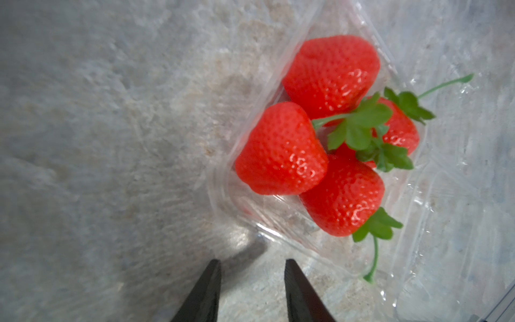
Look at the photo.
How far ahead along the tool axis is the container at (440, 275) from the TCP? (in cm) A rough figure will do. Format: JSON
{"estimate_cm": 6}
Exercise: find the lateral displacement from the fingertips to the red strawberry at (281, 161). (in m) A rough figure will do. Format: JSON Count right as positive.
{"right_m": 0.01}
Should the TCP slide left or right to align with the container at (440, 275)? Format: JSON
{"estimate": "right"}
